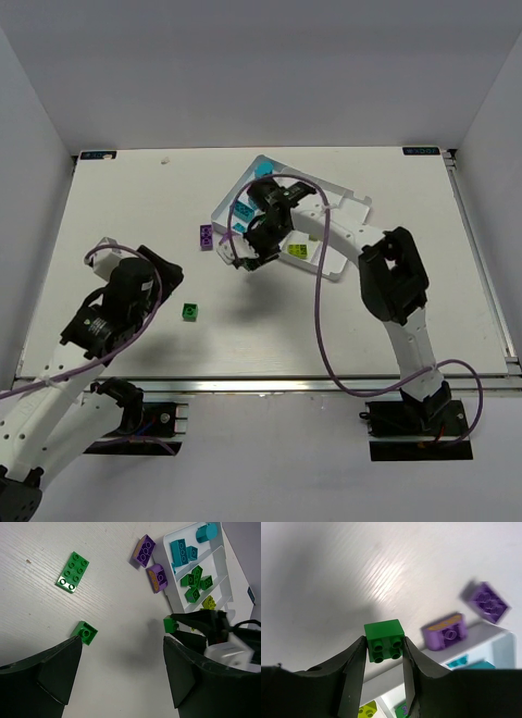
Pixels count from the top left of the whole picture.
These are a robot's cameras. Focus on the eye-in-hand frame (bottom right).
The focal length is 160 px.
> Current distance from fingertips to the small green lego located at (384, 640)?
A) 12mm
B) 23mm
A
